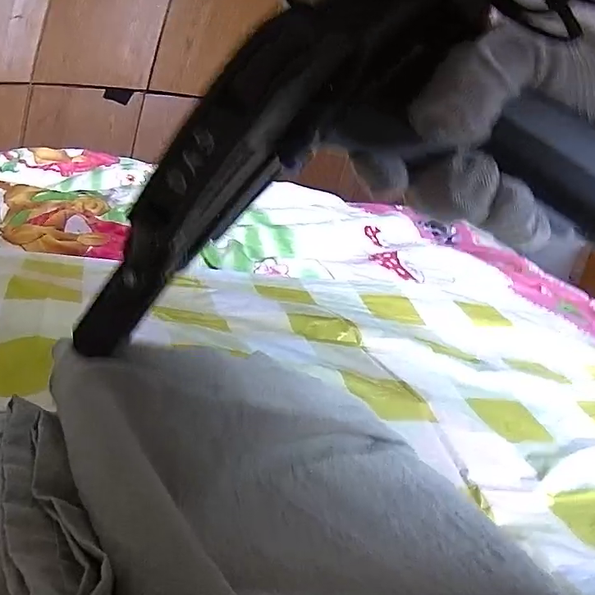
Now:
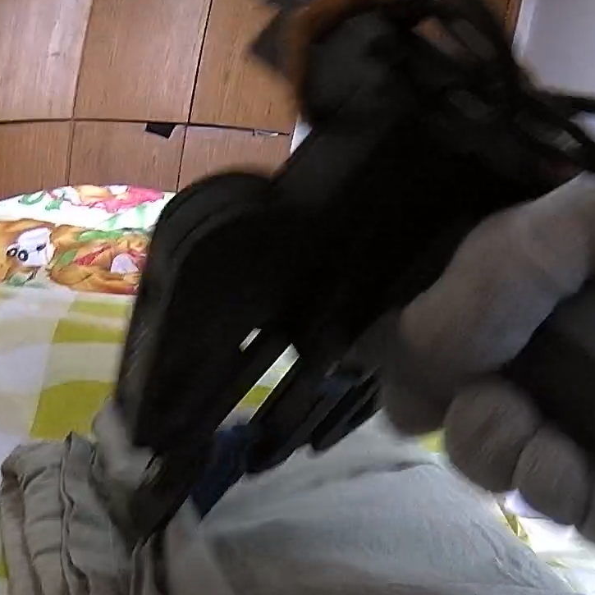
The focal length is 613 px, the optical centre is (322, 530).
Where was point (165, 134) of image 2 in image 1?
[122, 100]
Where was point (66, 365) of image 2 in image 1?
[18, 321]
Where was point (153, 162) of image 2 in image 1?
[110, 128]
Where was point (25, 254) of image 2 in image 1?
out of view
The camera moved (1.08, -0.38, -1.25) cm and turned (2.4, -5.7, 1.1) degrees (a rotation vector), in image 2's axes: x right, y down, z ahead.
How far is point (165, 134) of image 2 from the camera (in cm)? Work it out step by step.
In image 1: (122, 100)
Lens distortion: too large to triangulate
Depth by eye ≈ 182.1 cm
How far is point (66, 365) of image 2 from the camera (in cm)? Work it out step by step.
In image 1: (18, 321)
Lens distortion: too large to triangulate
Depth by eye ≈ 36.4 cm
